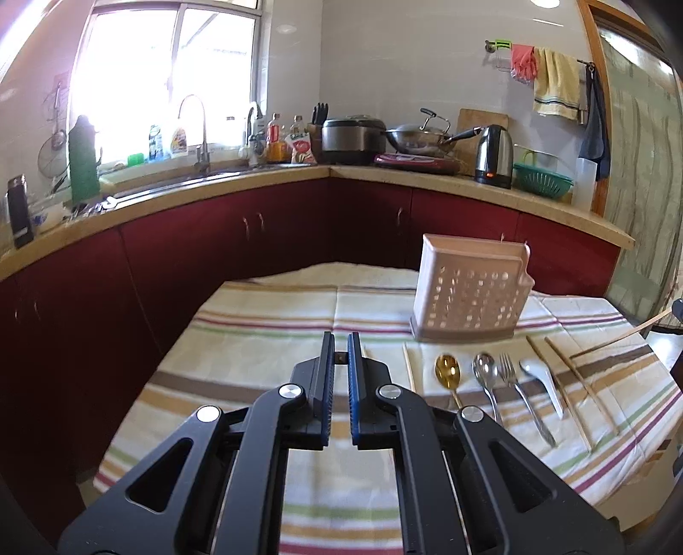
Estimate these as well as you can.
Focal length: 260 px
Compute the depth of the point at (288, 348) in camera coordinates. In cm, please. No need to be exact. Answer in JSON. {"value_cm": 36}
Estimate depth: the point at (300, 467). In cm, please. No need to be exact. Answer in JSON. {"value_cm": 20}
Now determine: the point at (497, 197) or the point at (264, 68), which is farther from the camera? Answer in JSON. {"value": "point at (264, 68)"}
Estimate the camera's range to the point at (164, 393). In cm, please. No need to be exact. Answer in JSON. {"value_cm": 26}
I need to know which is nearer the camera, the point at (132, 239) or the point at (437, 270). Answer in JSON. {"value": "point at (437, 270)"}
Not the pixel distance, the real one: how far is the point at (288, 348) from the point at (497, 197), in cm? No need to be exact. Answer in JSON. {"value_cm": 70}
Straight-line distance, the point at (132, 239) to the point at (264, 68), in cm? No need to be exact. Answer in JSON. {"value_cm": 132}
